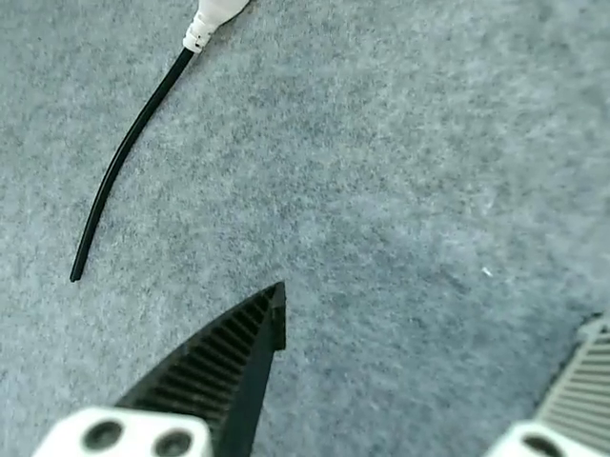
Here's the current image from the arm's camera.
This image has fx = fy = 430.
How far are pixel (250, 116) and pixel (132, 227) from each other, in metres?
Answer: 0.076 m.
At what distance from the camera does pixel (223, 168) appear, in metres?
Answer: 0.175 m.
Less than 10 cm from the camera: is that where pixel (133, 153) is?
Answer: No.
